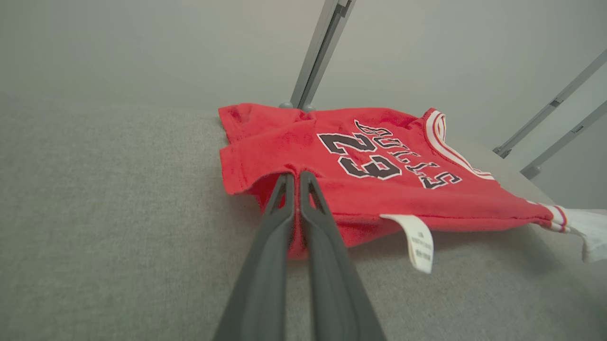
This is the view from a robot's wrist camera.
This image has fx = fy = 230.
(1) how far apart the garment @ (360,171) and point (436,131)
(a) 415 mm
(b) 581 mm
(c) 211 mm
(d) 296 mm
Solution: (c) 211 mm
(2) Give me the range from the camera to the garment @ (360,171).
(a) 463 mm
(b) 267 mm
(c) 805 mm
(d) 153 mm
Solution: (b) 267 mm
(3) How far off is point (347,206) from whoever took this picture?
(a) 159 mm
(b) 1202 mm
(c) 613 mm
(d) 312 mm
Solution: (a) 159 mm
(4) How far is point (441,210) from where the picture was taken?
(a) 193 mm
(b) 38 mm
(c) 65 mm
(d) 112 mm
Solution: (a) 193 mm
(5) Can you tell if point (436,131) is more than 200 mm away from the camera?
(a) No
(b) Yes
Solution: (b) Yes
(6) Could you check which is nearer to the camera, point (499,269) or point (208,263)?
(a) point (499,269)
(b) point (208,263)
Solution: (b) point (208,263)
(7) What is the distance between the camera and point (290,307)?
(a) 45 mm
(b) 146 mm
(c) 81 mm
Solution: (b) 146 mm
